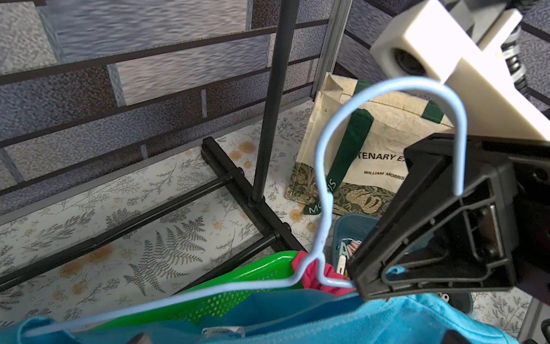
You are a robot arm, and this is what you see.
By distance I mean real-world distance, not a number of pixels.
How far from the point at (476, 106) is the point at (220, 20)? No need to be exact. ~57 centimeters
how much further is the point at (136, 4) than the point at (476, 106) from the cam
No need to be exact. ~35 centimeters
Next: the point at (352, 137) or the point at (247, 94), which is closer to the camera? the point at (352, 137)
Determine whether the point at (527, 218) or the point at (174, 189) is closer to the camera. the point at (527, 218)
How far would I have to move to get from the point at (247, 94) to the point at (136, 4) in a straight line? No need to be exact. ~33 centimeters
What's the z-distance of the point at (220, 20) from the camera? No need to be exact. ~60 centimeters
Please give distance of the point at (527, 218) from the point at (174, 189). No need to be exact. ~57 centimeters
